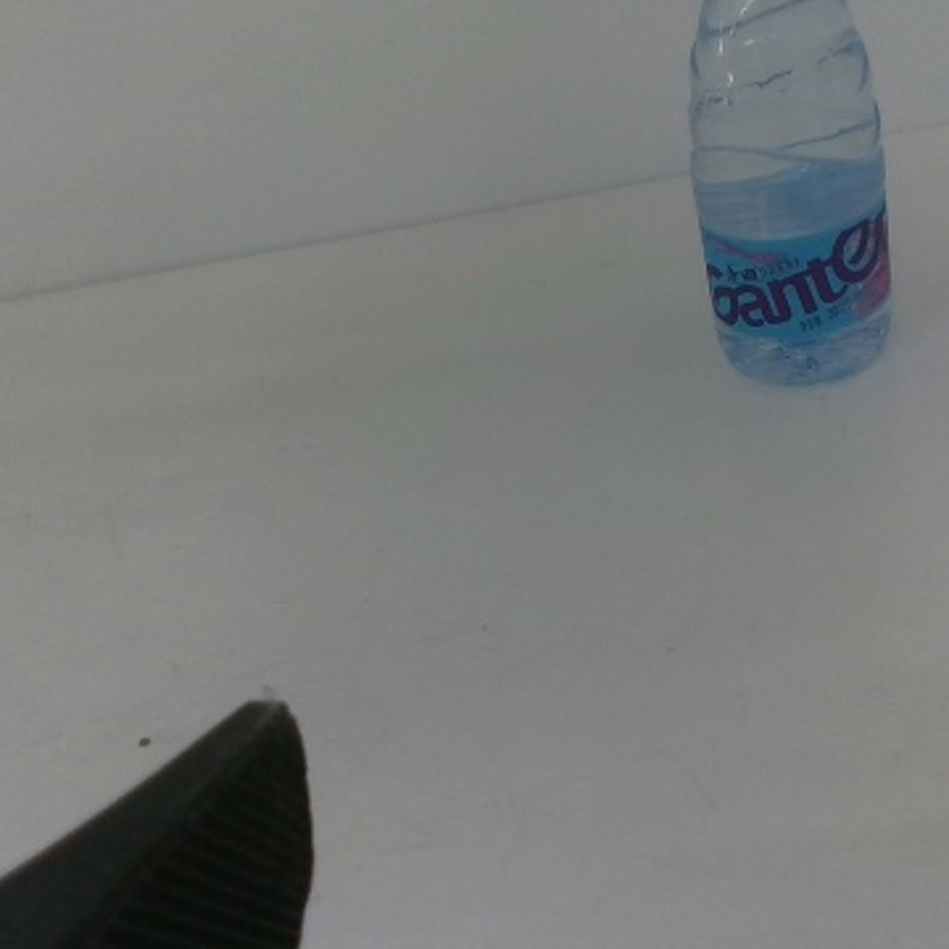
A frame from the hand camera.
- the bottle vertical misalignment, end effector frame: Up by 0.045 meters.
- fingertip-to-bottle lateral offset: Right by 0.047 meters.
